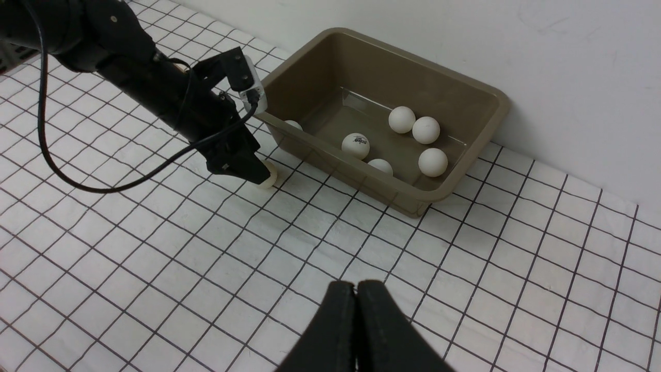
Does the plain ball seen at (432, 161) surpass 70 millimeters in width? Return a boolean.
false

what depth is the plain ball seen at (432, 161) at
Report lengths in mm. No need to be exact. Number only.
642

